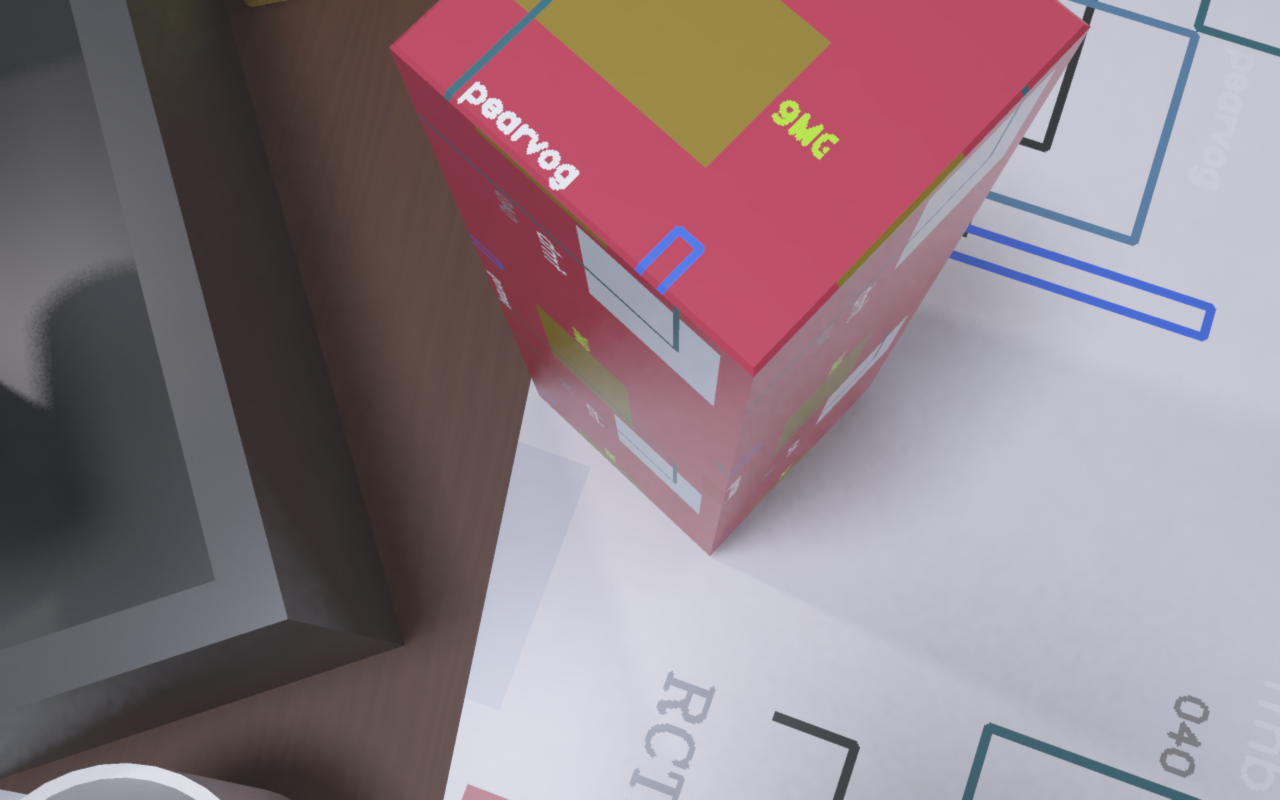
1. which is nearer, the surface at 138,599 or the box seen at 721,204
the box seen at 721,204
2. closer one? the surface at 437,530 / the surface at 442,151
the surface at 442,151
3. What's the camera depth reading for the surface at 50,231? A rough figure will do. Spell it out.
forty-one centimetres
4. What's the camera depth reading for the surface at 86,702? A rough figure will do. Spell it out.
twenty-nine centimetres
